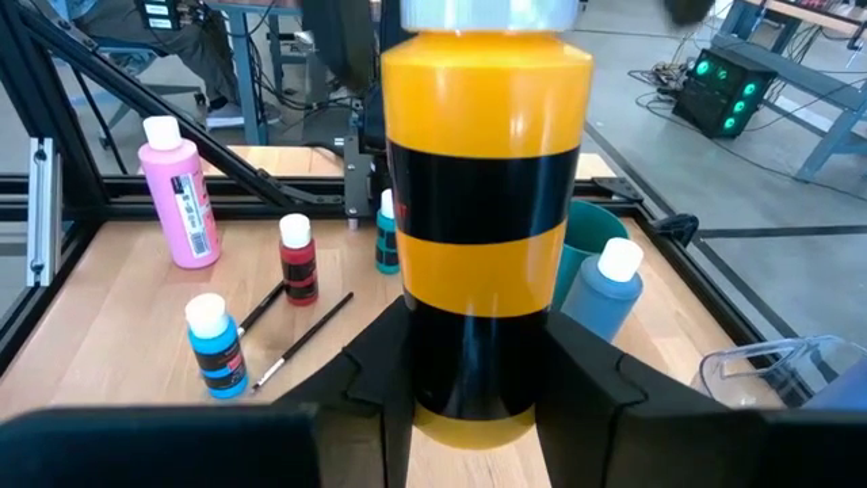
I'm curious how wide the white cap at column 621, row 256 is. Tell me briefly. The white cap at column 621, row 256: about 2.9cm.
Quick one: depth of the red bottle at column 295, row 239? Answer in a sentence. I'd say 41.0cm.
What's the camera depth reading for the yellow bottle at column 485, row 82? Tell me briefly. 6.2cm.
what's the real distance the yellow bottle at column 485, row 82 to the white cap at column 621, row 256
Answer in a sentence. It comes to 30.2cm.
